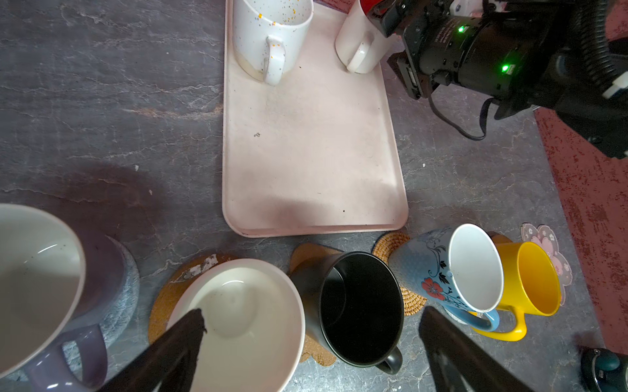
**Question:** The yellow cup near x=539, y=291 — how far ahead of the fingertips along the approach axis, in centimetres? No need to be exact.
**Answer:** 14 centimeters.

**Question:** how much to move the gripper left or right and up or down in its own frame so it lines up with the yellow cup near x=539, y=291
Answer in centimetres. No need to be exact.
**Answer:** Right 30 centimeters; down 15 centimeters.

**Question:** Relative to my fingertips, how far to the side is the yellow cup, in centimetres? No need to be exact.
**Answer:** Right 30 centimeters.

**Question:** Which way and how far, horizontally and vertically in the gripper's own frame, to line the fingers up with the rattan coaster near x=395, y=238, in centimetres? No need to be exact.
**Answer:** Right 13 centimeters; down 12 centimeters.

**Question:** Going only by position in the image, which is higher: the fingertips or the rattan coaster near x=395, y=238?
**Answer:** The rattan coaster near x=395, y=238.

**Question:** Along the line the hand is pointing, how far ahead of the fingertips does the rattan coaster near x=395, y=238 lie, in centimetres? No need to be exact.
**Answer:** 21 centimeters.

